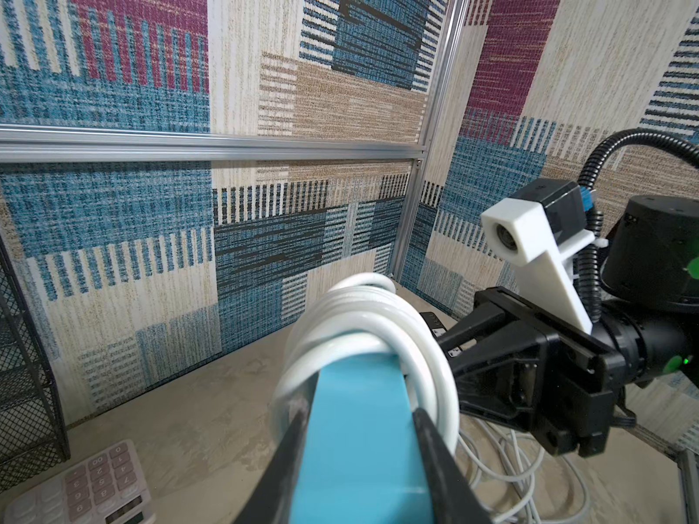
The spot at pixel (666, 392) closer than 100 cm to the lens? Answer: Yep
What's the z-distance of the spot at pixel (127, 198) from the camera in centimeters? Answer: ~38.3 cm
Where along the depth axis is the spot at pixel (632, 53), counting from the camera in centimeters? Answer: ~48.1 cm
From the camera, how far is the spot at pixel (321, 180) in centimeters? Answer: ~61.0 cm
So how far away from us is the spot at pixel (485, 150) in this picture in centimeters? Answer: ~69.6 cm
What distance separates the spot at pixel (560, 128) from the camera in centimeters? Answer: ~58.0 cm
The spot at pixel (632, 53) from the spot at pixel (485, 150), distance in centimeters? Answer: ~28.4 cm
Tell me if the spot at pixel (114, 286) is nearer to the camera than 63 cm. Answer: Yep
